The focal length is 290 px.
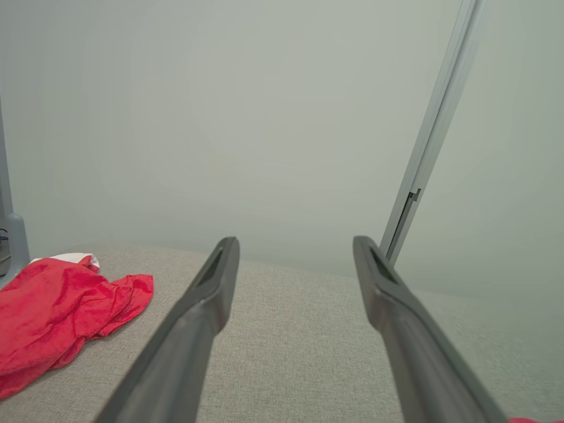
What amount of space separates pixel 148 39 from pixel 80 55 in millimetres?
153

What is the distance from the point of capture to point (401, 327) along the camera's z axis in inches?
2.63

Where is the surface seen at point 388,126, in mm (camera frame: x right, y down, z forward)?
(251, -202, 672)

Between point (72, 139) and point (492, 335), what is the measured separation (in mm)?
924

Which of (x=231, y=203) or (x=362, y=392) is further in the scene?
(x=231, y=203)

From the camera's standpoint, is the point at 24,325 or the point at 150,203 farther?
the point at 150,203

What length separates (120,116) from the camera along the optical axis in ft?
2.230

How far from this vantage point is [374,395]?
264mm

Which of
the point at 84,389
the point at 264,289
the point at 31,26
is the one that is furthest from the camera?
the point at 31,26

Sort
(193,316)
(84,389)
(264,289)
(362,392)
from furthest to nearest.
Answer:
1. (264,289)
2. (362,392)
3. (84,389)
4. (193,316)

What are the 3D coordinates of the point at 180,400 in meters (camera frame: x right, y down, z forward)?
(-0.020, 0.038, 0.056)

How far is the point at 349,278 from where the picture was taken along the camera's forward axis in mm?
496

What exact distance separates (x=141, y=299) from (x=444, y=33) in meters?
0.764

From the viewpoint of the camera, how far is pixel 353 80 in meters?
0.644

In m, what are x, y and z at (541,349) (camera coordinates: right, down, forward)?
(0.383, 0.204, 0.375)

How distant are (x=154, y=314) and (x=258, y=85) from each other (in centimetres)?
52.1

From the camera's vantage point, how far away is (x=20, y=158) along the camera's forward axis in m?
0.714

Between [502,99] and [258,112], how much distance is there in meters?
0.573

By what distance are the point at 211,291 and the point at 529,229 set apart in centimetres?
96.5

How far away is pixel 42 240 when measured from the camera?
2.586 ft

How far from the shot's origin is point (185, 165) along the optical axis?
0.712 meters

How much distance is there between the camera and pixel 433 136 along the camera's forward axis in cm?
68.1

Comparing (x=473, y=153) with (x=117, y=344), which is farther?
(x=473, y=153)
